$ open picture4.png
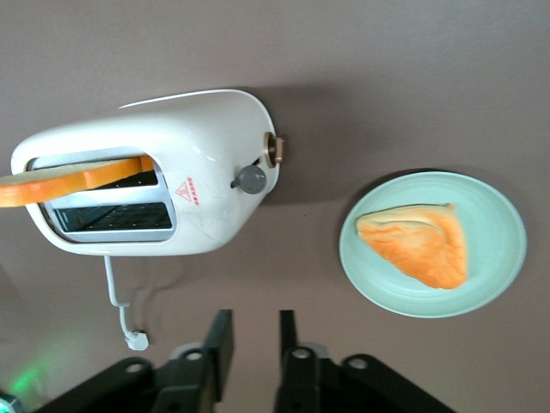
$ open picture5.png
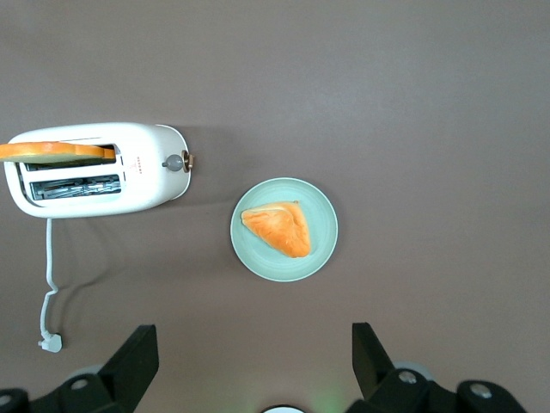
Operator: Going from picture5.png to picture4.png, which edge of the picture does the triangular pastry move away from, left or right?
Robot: Left
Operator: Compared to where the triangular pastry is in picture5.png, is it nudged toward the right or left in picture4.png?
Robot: Right
